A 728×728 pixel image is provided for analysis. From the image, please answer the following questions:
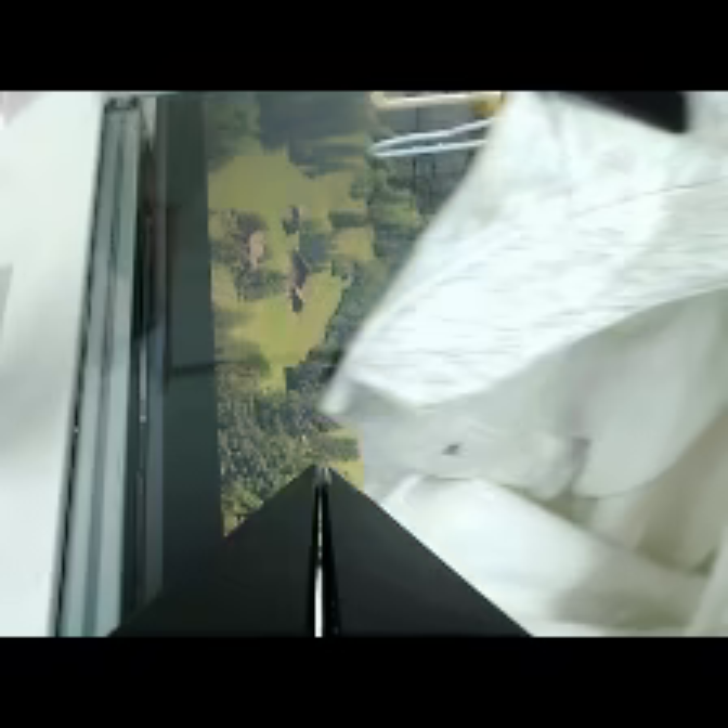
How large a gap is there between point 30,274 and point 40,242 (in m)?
0.051

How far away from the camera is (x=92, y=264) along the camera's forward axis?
2.368ft

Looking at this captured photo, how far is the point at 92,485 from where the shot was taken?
548mm

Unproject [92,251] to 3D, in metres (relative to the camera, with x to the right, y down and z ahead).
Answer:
(-0.220, -0.150, 0.736)

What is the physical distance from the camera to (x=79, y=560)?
509 mm

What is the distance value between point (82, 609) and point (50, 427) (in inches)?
6.73

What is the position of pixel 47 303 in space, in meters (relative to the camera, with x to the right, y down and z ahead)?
(-0.251, -0.093, 0.695)

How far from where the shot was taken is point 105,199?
791mm

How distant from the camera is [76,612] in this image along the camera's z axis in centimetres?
48.4

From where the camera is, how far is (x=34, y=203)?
2.632 feet

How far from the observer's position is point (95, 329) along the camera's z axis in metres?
0.659

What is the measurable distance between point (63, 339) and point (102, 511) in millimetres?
201

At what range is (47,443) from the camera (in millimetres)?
585

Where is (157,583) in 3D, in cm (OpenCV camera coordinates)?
(-10.5, 11.9, 49.2)

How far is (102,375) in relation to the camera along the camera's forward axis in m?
0.623

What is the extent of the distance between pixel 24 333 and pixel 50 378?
0.069 m

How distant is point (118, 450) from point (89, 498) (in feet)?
0.147
